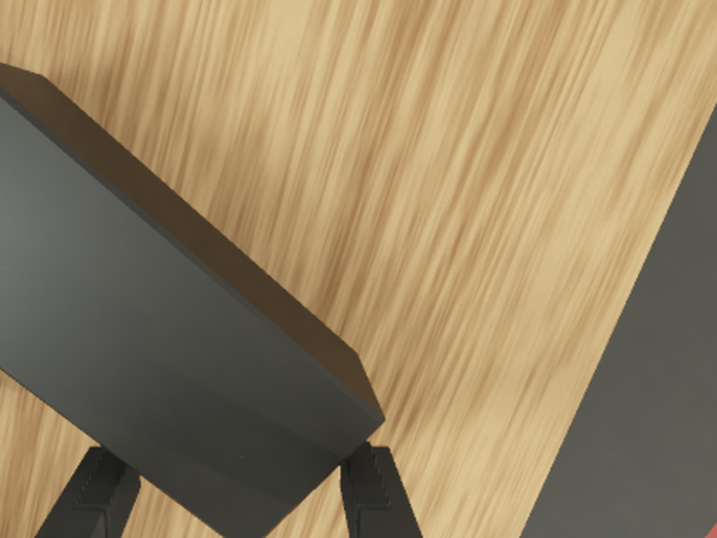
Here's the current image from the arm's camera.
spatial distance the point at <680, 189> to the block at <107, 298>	7.0 inches
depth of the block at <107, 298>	4.9 inches
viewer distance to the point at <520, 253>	7.6 inches
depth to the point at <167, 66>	6.4 inches
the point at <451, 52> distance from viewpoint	6.9 inches
